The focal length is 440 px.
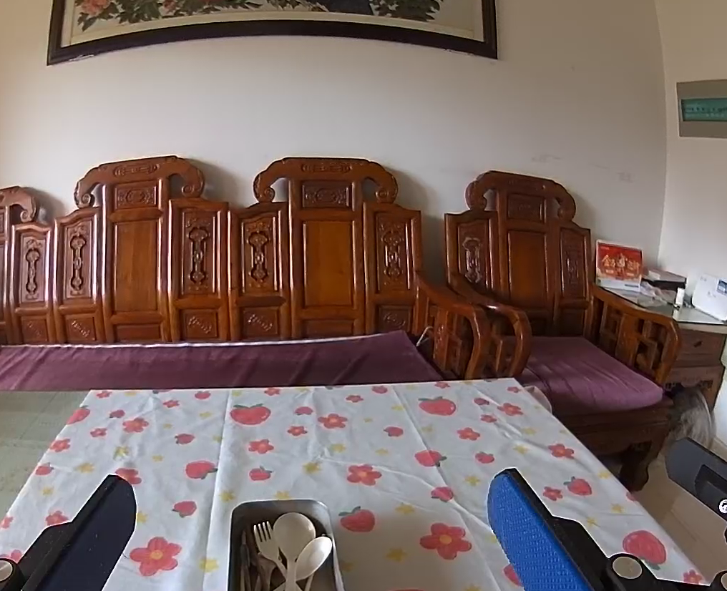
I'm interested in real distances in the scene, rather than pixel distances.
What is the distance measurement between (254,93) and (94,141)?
0.649 metres

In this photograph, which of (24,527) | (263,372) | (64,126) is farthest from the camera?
(64,126)

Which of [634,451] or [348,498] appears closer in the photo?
[348,498]

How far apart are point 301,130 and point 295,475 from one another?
1288mm

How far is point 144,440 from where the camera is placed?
0.692m

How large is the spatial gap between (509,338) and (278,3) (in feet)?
4.757

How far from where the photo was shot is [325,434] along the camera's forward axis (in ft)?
2.525

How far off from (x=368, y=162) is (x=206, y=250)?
2.210 ft

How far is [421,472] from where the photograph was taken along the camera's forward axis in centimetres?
67.3

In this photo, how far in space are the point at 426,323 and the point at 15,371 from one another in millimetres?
1455

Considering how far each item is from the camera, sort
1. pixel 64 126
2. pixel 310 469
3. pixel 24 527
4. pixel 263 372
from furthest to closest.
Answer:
pixel 64 126, pixel 263 372, pixel 310 469, pixel 24 527

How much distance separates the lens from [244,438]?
733mm

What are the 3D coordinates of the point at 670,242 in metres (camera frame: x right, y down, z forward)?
(1.593, -0.325, 1.865)

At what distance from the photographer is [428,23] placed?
4.976ft

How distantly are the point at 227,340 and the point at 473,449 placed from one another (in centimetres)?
104.6

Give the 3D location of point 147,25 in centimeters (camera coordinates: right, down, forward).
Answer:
(-78.4, -108.9, 132.6)

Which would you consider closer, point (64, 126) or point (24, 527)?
point (24, 527)

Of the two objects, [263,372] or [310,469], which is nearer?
[310,469]

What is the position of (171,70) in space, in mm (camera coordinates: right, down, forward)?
(-692, -885, 1408)

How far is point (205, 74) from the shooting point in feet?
4.720

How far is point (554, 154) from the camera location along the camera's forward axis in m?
1.744

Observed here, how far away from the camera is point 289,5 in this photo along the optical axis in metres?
1.412

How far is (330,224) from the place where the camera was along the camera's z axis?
158.9 cm
